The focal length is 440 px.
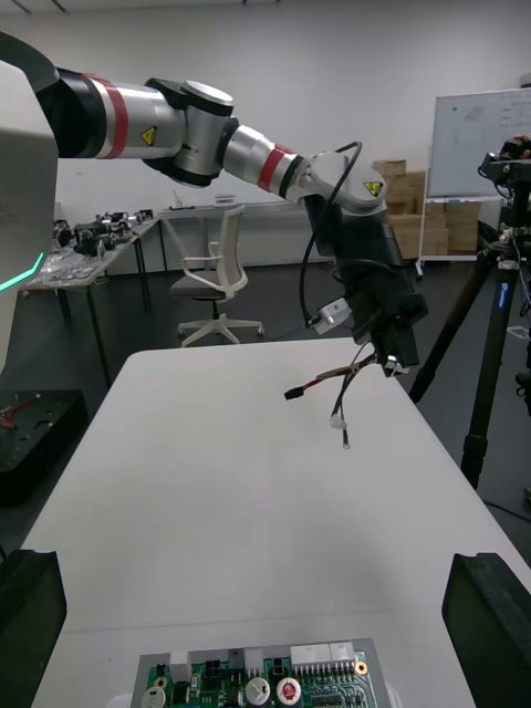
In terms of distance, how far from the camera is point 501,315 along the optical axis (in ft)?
3.35

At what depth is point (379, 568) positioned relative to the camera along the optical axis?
1.936ft

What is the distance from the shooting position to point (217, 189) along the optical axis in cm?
489.9

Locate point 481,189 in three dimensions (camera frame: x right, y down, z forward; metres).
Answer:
(2.139, -1.594, 4.148)

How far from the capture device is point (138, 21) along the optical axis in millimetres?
4315

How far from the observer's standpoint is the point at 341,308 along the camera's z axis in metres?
0.57

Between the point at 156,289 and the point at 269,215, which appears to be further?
the point at 269,215

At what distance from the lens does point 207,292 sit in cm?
293.4

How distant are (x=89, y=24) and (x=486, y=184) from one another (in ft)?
13.89

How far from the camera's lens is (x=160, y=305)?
410.2cm

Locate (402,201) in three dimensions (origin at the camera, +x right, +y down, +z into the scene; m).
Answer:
(1.533, -1.649, 4.652)

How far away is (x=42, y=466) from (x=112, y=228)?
247.0 cm

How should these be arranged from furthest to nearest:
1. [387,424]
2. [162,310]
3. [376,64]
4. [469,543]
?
1. [376,64]
2. [162,310]
3. [387,424]
4. [469,543]

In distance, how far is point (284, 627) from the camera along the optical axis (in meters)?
0.52

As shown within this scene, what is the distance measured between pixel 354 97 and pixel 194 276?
3.13 m

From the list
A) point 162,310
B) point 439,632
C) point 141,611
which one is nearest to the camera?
point 439,632

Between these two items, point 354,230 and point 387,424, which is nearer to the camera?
point 354,230

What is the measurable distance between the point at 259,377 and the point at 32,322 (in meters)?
3.38

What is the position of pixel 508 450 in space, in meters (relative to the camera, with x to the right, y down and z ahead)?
(1.165, 0.448, 2.020)

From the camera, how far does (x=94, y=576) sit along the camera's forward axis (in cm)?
60.3

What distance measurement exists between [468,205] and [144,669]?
5.16m

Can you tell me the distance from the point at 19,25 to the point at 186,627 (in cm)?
573.0

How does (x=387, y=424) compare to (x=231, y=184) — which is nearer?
(x=387, y=424)
